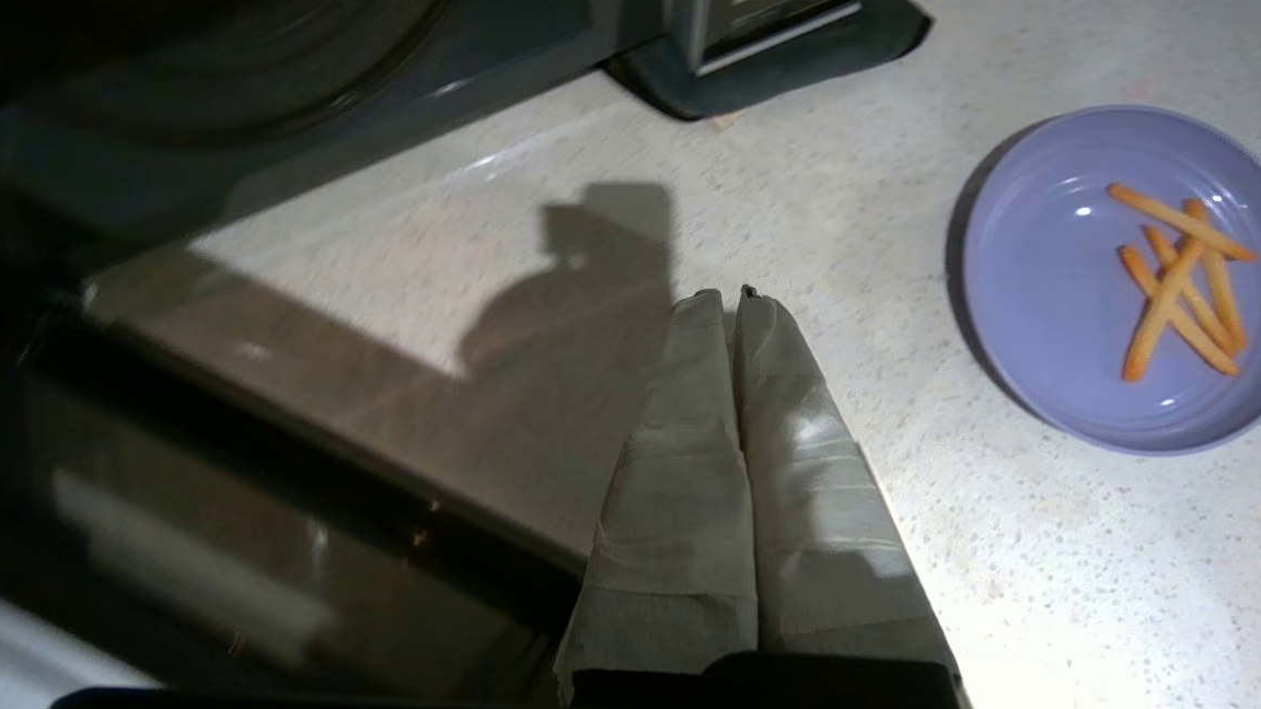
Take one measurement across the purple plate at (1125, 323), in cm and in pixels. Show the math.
Real span ≈ 19.0 cm
Endpoints: (1087, 439), (1193, 119)
Span in the image = √((1193 − 1087)² + (439 − 119)²) = 337 px
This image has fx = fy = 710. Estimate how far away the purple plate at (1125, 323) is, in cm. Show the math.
Distance = focal length × real span ÷ span in the image = 710 × 19.0 ÷ 337 = 40.0 cm
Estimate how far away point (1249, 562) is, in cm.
38.7
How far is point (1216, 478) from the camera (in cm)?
39.3
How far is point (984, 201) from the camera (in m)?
0.381
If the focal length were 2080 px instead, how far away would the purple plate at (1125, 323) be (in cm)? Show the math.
Distance = focal length × real span ÷ span in the image = 2080 × 19.0 ÷ 337 = 117.3 cm
